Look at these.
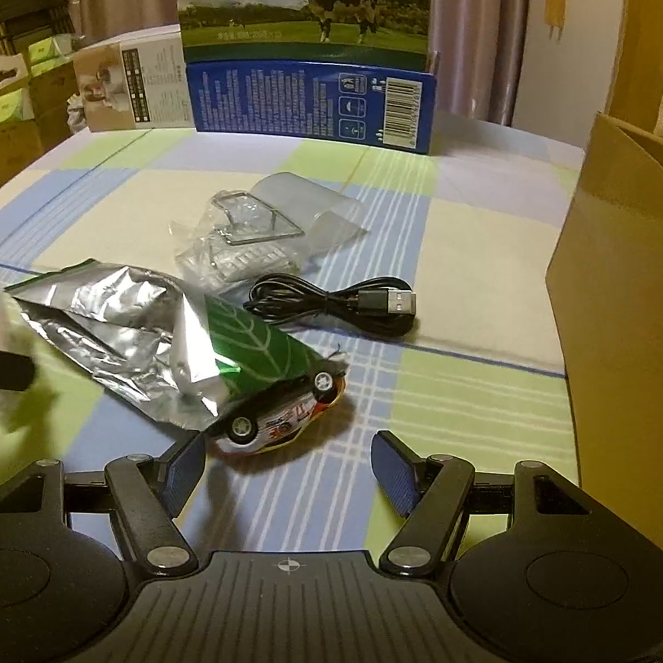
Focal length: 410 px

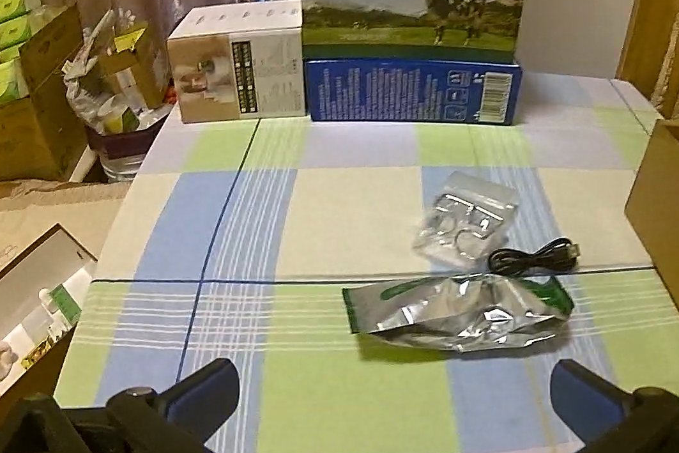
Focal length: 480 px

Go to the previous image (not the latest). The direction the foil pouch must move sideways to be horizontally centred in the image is right.
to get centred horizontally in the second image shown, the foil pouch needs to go left.
